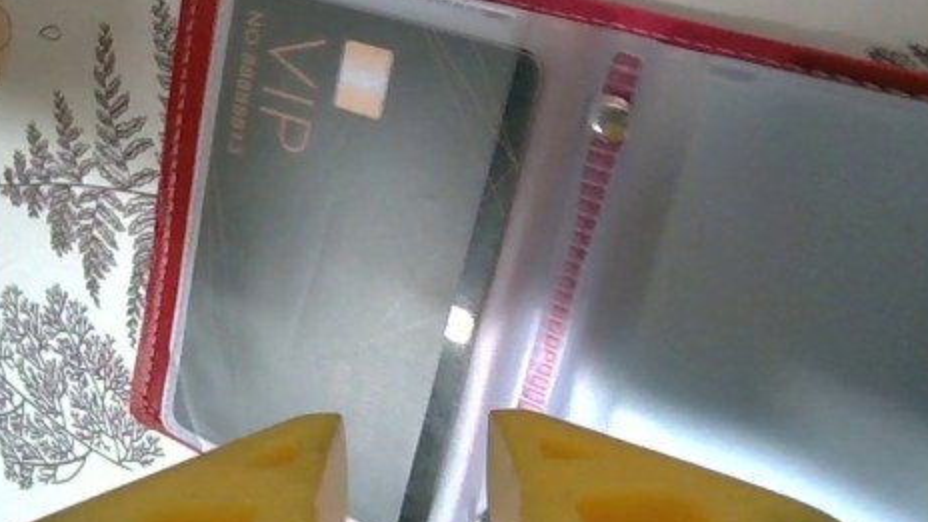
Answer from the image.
How far ahead of the fingertips, along the gripper's axis, is the card holder near [185, 171]? 6.4cm
Looking at the image, does the card holder near [185, 171] sit to the right of the end effector? Answer yes or no. no
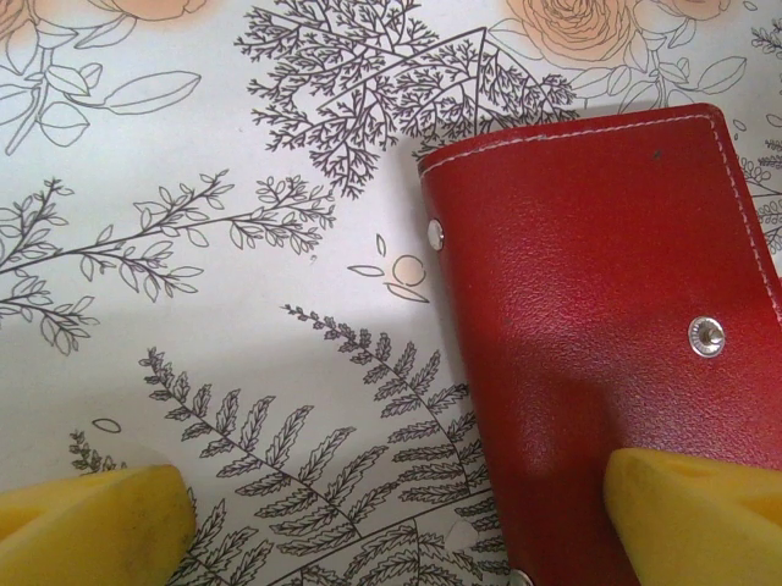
How far ahead of the fingertips, along the gripper's axis, is the card holder near [588, 269]? 2.0cm
Looking at the image, does the card holder near [588, 269] sit to the right of the end effector? Answer yes or no. yes
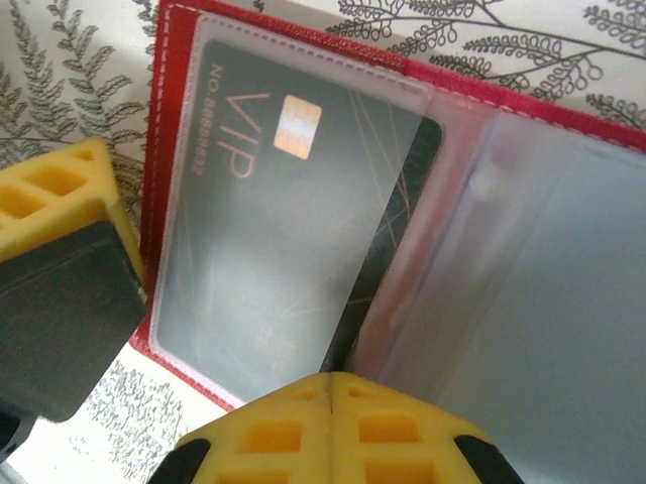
How far ahead of the fingertips, along the gripper's axis, is the card holder near [170, 151]? 2.9cm
Looking at the image, does the VIP card near [283, 242] sit to the right of the end effector? Answer yes or no. no
